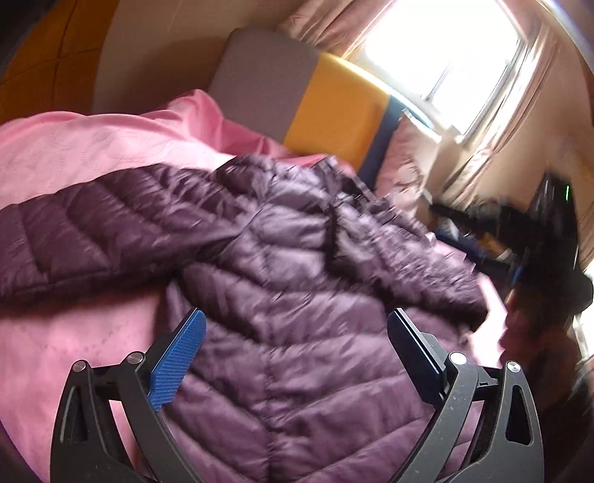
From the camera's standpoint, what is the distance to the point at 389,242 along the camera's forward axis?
31.3 centimetres

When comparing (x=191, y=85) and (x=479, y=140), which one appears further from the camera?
(x=479, y=140)

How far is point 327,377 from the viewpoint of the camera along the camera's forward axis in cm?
15.8

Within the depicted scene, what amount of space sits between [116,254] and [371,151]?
1.13 meters

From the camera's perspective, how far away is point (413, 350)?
0.271 ft

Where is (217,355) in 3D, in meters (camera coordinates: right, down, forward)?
(-0.057, 0.074, 0.143)

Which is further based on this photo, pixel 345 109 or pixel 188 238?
pixel 345 109

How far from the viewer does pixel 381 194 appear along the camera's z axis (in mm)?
1055

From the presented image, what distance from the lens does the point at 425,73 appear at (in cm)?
105.0

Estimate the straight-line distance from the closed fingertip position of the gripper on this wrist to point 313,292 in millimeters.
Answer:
79

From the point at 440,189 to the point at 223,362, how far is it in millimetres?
2035

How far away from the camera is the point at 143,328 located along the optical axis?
0.450ft

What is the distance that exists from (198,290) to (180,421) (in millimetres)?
103

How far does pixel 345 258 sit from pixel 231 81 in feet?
2.93

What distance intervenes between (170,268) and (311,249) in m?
0.15

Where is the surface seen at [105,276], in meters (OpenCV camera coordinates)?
(-0.146, 0.020, 0.128)

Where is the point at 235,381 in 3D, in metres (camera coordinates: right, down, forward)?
(-0.043, 0.090, 0.136)

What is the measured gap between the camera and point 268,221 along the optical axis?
9.50 inches

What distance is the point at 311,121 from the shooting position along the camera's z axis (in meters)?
0.89

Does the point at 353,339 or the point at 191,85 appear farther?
the point at 191,85

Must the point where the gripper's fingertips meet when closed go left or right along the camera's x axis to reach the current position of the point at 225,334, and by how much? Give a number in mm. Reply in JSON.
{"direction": "left", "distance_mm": 54}

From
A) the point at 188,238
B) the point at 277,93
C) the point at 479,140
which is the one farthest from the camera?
the point at 479,140

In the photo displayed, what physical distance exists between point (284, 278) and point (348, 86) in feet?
3.29

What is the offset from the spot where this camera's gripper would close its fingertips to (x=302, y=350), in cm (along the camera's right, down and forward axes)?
(0.3, 4.3, 3.6)

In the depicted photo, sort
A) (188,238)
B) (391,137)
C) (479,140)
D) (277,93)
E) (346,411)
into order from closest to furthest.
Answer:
(346,411)
(188,238)
(277,93)
(391,137)
(479,140)

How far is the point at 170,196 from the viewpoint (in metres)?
0.20

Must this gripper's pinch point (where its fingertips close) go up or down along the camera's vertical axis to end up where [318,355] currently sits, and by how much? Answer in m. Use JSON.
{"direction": "down", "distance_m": 0.048}
